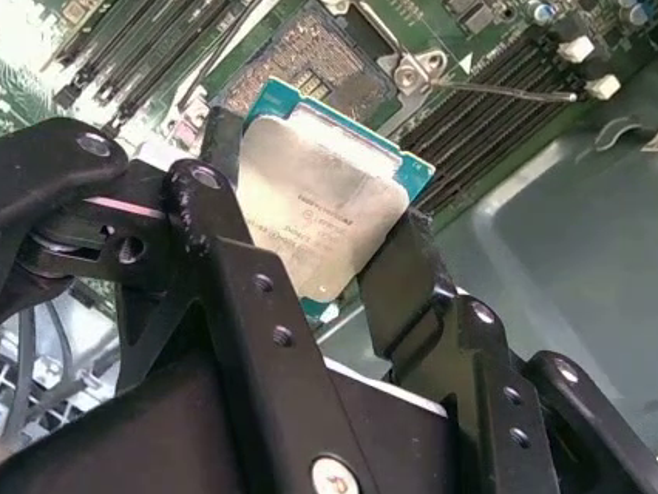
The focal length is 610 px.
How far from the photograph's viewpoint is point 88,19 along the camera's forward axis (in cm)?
22.4

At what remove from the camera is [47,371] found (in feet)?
1.05

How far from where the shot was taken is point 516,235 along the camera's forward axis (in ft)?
0.84

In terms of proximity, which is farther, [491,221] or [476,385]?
[491,221]

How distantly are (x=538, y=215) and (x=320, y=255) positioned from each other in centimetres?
13.8

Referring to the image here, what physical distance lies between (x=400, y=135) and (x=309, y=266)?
0.13 m

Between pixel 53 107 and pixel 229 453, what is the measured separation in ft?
0.71

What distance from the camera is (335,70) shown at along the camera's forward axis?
24.4 cm

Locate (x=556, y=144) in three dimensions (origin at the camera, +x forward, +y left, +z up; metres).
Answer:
(0.273, -0.098, 0.045)

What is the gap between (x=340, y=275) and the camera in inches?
6.05

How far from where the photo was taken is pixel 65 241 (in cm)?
9.8

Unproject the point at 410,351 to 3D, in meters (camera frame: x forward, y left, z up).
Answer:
(0.126, -0.016, -0.021)

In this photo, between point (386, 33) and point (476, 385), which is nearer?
point (476, 385)

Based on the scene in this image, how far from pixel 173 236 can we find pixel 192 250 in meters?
0.01

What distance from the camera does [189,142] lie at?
9.94 inches

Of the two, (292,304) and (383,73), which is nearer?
(292,304)

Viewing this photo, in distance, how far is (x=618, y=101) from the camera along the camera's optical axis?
0.860 ft

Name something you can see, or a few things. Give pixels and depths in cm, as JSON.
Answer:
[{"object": "cpu", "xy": [323, 213], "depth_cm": 14.4}, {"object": "thin lever", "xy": [505, 90], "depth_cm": 25.7}]
